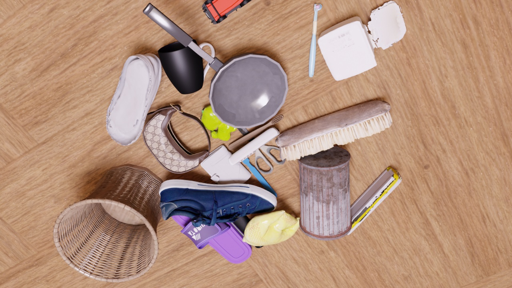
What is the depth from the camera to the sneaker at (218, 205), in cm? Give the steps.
Opposite edges: (160, 200), (275, 207)
True size across the line of sight ≈ 28.0 cm
Apparent size = √((275 − 160)² + (207 − 200)²) = 115 px
Focal length ≈ 370 px
Distance from the camera = focal length × true size / apparent size = 370 × 28.0 / 115 = 90.1 cm
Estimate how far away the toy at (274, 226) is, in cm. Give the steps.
Opposite edges: (243, 236), (299, 222)
True size across the line of sight ≈ 15.1 cm
Apparent size = √((299 − 243)² + (236 − 222)²) = 58 px
Distance from the camera = focal length × true size / apparent size = 370 × 15.1 / 58 = 96.3 cm
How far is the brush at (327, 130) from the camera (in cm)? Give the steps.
Opposite edges: (277, 145), (390, 106)
True size across the line of sight ≈ 27.6 cm
Apparent size = √((390 − 277)² + (145 − 106)²) = 120 px
Distance from the camera = focal length × true size / apparent size = 370 × 27.6 / 120 = 85.1 cm
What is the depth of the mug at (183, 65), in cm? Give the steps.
Opposite edges: (158, 55), (215, 55)
True size across the line of sight ≈ 12.2 cm
Apparent size = 215 − 158 = 57 px
Distance from the camera = focal length × true size / apparent size = 370 × 12.2 / 57 = 79.2 cm
